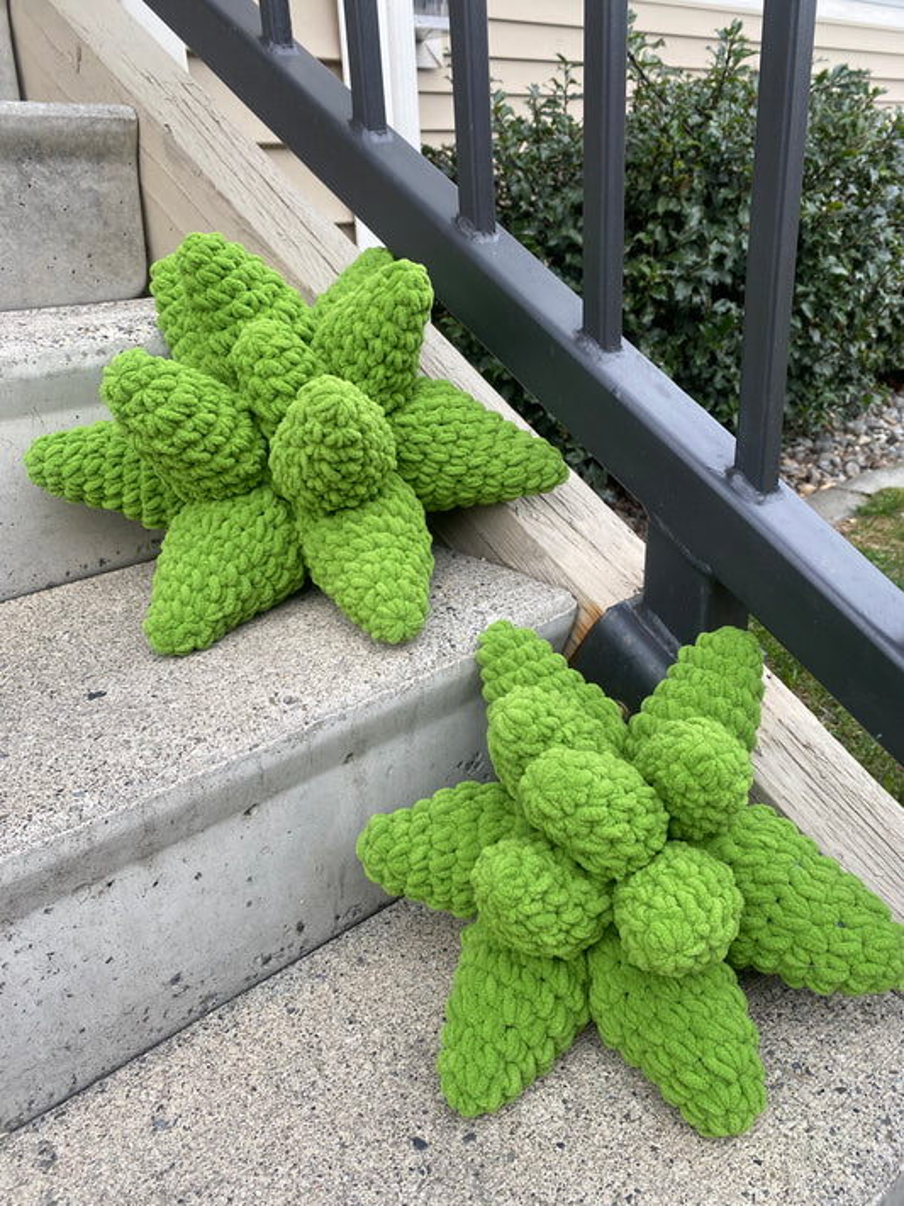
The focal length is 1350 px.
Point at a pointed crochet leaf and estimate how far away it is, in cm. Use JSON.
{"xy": [682, 1037], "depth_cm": 91.1}
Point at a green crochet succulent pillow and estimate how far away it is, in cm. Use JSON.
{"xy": [285, 443], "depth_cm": 107.9}
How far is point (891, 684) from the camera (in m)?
0.968
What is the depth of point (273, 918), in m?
1.040
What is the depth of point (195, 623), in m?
1.093
